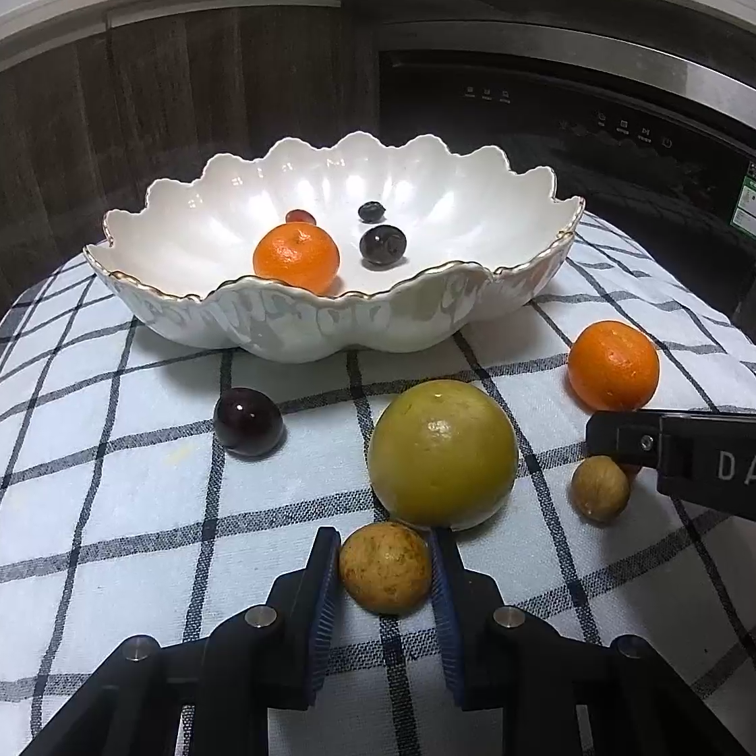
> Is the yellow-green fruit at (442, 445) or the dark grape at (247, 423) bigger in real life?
yellow-green fruit
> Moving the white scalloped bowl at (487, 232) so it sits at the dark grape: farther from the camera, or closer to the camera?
closer
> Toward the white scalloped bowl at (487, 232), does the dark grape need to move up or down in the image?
up
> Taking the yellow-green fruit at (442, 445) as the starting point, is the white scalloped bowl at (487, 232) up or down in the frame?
up
